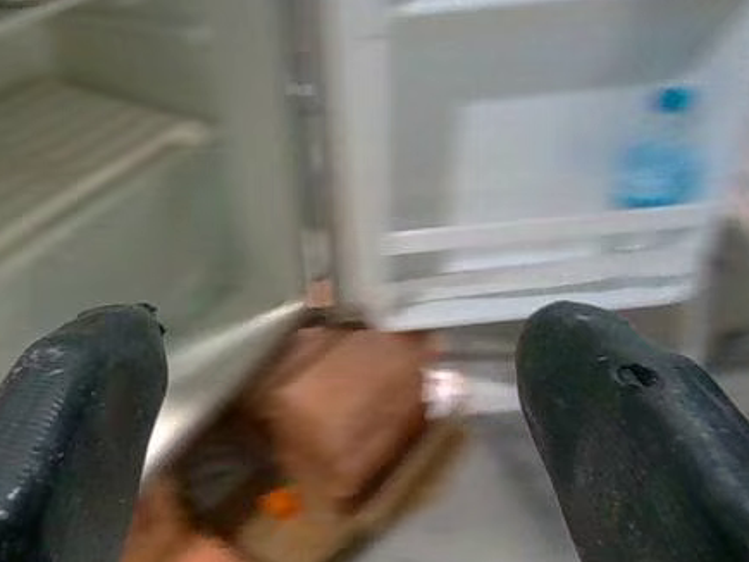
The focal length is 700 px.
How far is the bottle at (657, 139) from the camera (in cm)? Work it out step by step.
Actual size ≈ 11.4 cm
Endpoints: (657, 93), (657, 206)
Apparent size = 206 - 93 = 113 px
Distance from the camera = focal length · actual size / apparent size = 700 · 11.4 / 113 = 70.6 cm
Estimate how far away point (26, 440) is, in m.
0.063
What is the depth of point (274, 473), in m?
0.971
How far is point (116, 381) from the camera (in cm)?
7.8
